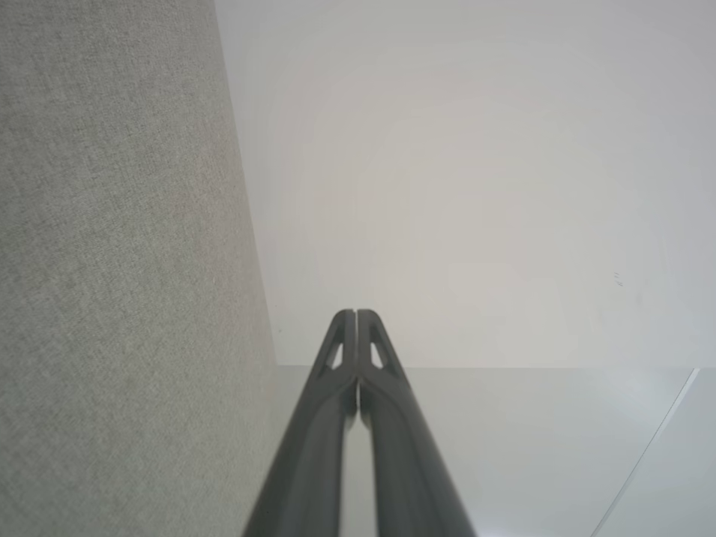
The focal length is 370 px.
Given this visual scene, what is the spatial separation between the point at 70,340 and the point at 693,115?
67.1 cm

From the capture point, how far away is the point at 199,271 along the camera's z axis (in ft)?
0.95

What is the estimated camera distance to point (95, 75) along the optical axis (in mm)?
176

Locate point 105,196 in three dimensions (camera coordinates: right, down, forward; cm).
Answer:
(-12.9, -3.7, 18.6)

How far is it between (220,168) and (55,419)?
24.0 cm

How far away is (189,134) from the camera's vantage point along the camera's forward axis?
273 millimetres

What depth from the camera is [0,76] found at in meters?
0.13

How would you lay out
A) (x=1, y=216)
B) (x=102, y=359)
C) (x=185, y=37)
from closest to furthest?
(x=1, y=216) < (x=102, y=359) < (x=185, y=37)

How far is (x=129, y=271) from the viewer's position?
20.4cm

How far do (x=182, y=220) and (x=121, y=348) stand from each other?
100 millimetres

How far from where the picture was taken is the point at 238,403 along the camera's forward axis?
38.6 centimetres

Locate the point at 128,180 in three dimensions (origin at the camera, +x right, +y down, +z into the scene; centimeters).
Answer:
(-12.8, -4.9, 20.2)

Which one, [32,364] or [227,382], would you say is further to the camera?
[227,382]

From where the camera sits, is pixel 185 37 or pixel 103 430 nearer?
pixel 103 430

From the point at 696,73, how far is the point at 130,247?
0.63 meters

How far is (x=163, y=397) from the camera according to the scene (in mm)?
240

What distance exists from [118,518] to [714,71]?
72.6cm

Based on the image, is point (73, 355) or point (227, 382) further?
point (227, 382)

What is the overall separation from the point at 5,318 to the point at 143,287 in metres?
0.08

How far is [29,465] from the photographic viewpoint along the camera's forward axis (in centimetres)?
15.0

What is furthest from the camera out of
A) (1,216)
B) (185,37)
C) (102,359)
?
(185,37)

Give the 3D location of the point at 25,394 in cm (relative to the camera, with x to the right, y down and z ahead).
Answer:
(-13.5, 5.1, 14.6)

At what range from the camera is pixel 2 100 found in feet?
0.43
